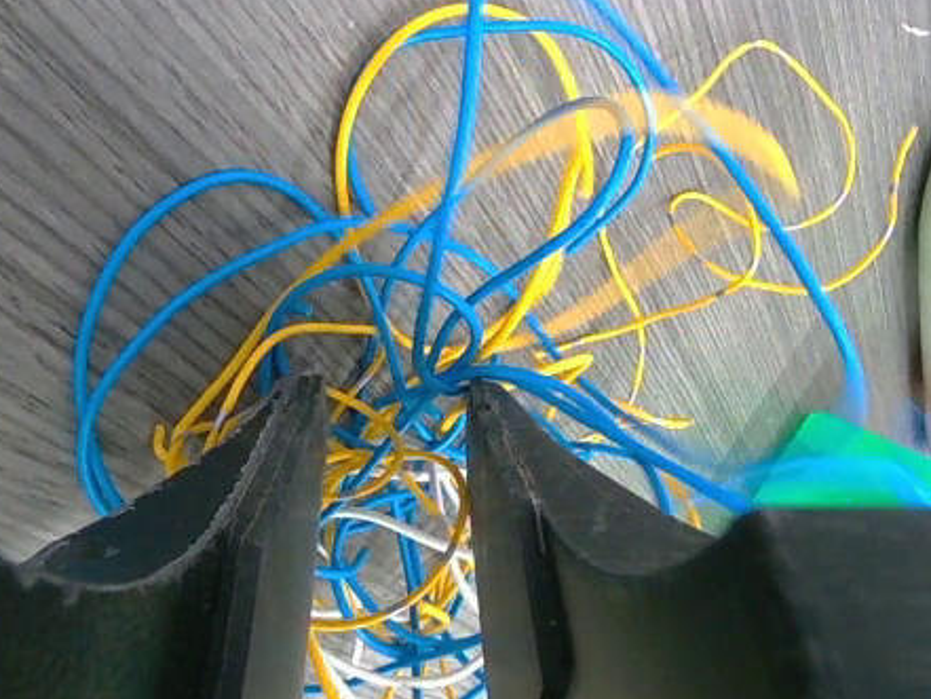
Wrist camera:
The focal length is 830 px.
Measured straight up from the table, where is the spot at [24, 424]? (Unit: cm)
0 centimetres

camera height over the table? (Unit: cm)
12 centimetres

